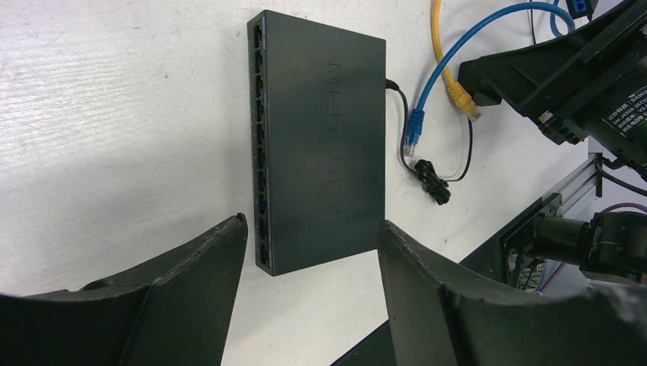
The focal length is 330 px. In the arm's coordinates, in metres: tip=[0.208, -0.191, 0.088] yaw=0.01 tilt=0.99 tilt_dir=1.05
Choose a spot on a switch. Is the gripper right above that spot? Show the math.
Switch: pixel (320, 137)
Going straight down, the gripper lands at: (238, 204)
Error right in the image: about 0.047 m
Error up in the image: about 0.044 m
Image right, in the arm's axes = (cos(yaw), sin(yaw)) = (cos(0.01), sin(0.01)) = (1.000, 0.010)
Image up, in the arm's axes = (-sin(yaw), cos(yaw)) = (-0.010, 1.000)
Move = error right * image right + error up * image up = 0.047 * (1.000, 0.010) + 0.044 * (-0.010, 1.000) = (0.047, 0.044) m
Target = tip + move = (0.208, -0.191) + (0.047, 0.044) = (0.255, -0.147) m
Distance to move = sqrt(0.047^2 + 0.044^2) = 0.064 m
Lined up (within 0.02 m)? 0.064 >= 0.02, so no
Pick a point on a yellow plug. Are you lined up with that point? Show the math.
Yellow plug: pixel (463, 100)
Going straight down, the gripper lands at: (238, 204)
Error right in the image: about 0.228 m
Error up in the image: about 0.089 m
Image right, in the arm's axes = (cos(yaw), sin(yaw)) = (cos(0.01), sin(0.01)) = (1.000, 0.010)
Image up, in the arm's axes = (-sin(yaw), cos(yaw)) = (-0.010, 1.000)
Move = error right * image right + error up * image up = 0.228 * (1.000, 0.010) + 0.089 * (-0.010, 1.000) = (0.227, 0.091) m
Target = tip + move = (0.208, -0.191) + (0.227, 0.091) = (0.435, -0.100) m
Distance to move = sqrt(0.227^2 + 0.091^2) = 0.245 m
Lined up (within 0.02 m)? 0.245 >= 0.02, so no
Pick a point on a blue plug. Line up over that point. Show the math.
Blue plug: pixel (414, 126)
Going straight down, the gripper lands at: (238, 204)
Error right in the image: about 0.163 m
Error up in the image: about 0.059 m
Image right, in the arm's axes = (cos(yaw), sin(yaw)) = (cos(0.01), sin(0.01)) = (1.000, 0.010)
Image up, in the arm's axes = (-sin(yaw), cos(yaw)) = (-0.010, 1.000)
Move = error right * image right + error up * image up = 0.163 * (1.000, 0.010) + 0.059 * (-0.010, 1.000) = (0.162, 0.061) m
Target = tip + move = (0.208, -0.191) + (0.162, 0.061) = (0.370, -0.130) m
Distance to move = sqrt(0.162^2 + 0.061^2) = 0.173 m
Lined up already (within 0.02 m)? 0.173 >= 0.02, so no
